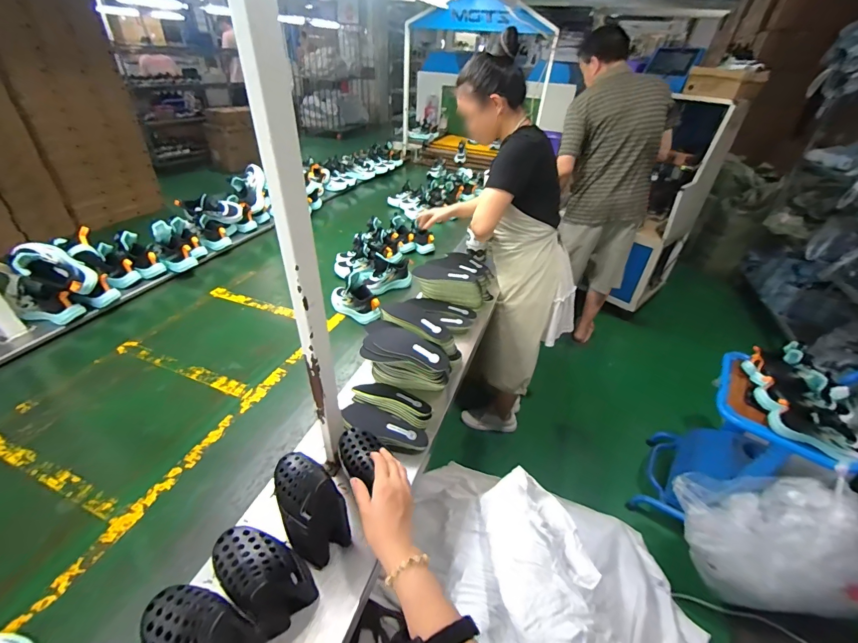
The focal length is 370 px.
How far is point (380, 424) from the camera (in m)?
0.712
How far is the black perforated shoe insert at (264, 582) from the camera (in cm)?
49.8
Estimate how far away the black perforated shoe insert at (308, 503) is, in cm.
57.1
